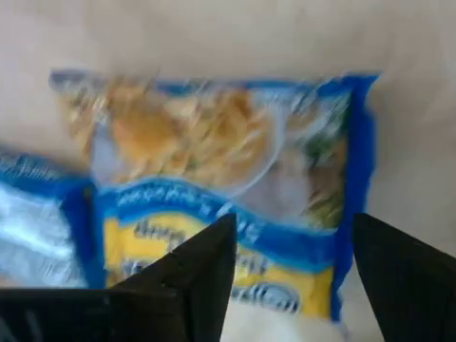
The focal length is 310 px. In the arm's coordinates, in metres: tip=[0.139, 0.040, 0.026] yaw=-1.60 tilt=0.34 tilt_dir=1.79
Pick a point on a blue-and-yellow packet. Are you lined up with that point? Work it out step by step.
Blue-and-yellow packet: pixel (234, 171)
Where the gripper would land: (296, 215)
Offset right in the image ≈ -0.024 m
Offset up in the image ≈ 0.014 m
Image right, in the arm's axes = (cos(yaw), sin(yaw)) = (cos(-1.60), sin(-1.60)) = (-0.029, -1.000)
Image up, in the arm's axes = (-sin(yaw), cos(yaw)) = (1.000, -0.029)
Move = offset right × image right + offset up × image up = -0.024 × (-0.029, -1.000) + 0.014 × (1.000, -0.029) = (0.015, 0.024) m
Goal = tip + move = (0.139, 0.040) + (0.015, 0.024) = (0.154, 0.064) m
Length of the move = √(0.015² + 0.024²) = 0.028 m
Lined up (within 0.02 m)? 0.028 ≥ 0.02, so no
